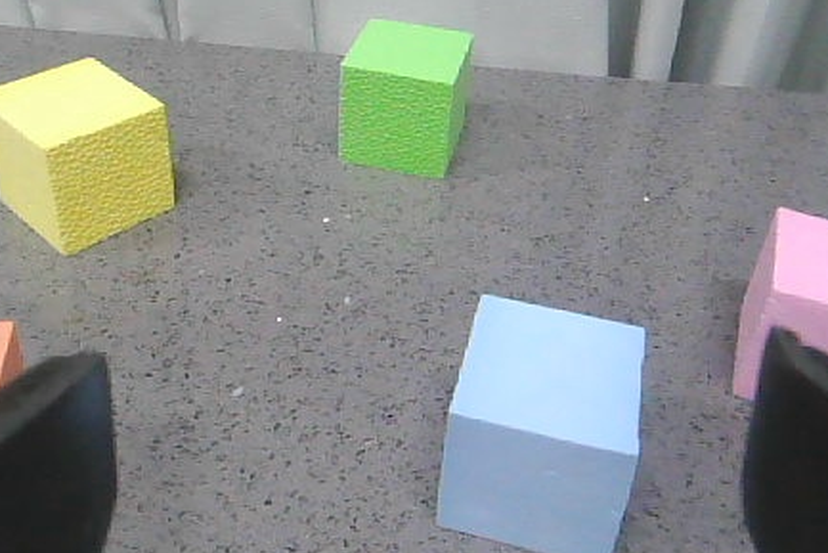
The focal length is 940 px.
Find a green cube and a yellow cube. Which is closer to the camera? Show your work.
Green cube: pixel (404, 81), depth ≈ 48.3 cm
Yellow cube: pixel (77, 138), depth ≈ 41.5 cm
Compare the depths: 41.5 < 48.3
Closer: yellow cube
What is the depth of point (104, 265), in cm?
43.7
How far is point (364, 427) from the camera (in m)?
0.369
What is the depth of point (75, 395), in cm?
8.9
